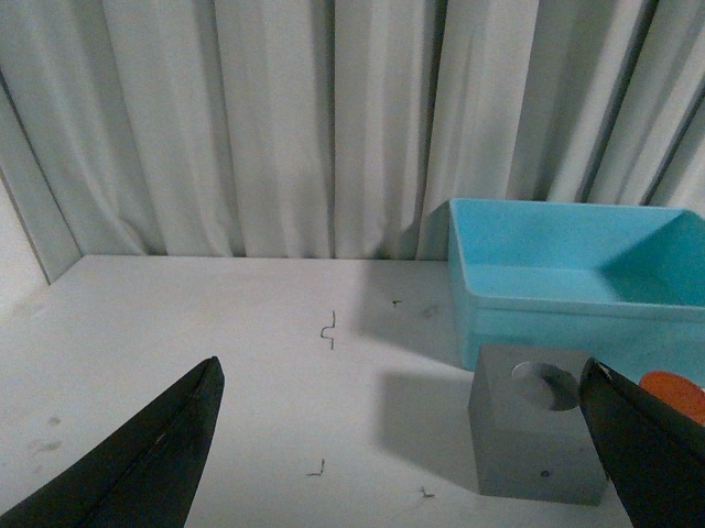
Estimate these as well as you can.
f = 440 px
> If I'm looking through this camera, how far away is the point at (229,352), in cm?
49.7
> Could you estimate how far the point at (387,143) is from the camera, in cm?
55.9
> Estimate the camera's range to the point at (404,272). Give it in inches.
25.0
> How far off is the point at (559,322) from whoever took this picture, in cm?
41.1
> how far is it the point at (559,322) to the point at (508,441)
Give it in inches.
5.9
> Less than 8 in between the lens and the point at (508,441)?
no
